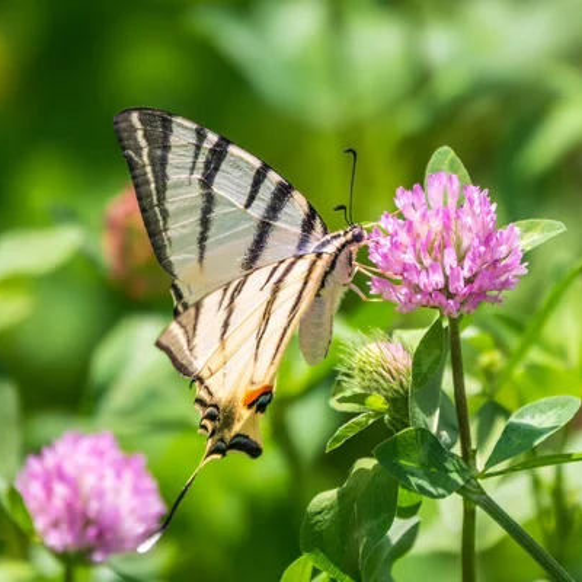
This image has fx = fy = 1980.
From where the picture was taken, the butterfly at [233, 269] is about 29.7 cm away.
